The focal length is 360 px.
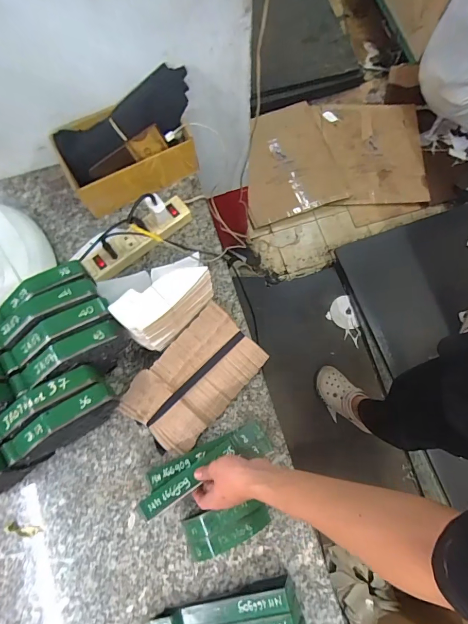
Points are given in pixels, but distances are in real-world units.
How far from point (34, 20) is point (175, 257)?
44.0 cm

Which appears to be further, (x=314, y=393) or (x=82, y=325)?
(x=314, y=393)

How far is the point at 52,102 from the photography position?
2.401 ft

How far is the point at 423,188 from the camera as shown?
1.62 meters

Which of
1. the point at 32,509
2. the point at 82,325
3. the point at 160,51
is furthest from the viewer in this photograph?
the point at 160,51

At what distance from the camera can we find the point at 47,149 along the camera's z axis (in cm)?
81.3

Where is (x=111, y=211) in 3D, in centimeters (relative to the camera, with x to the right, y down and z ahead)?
(-26.1, -21.6, 79.3)

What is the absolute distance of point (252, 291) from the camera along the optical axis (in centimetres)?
150.5

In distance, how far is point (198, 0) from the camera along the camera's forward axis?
2.115 ft

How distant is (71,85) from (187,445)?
71.4 cm

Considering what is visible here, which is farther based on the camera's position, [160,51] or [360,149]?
[360,149]

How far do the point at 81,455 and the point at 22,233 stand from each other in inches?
18.21

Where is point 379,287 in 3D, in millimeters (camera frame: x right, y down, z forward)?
(596, -97, 1467)

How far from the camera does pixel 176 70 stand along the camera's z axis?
73.4 cm

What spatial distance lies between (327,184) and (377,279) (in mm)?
500

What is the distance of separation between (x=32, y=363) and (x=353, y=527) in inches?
19.18

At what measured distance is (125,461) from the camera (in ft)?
2.14

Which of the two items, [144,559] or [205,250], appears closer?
[144,559]

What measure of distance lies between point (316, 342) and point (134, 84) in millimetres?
1015

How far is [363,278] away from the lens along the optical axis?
1.48m

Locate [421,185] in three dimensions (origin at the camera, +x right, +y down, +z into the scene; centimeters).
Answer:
(85.1, -56.9, 163.0)

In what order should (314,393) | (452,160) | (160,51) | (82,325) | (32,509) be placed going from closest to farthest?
(82,325), (32,509), (160,51), (314,393), (452,160)

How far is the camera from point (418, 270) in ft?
4.82
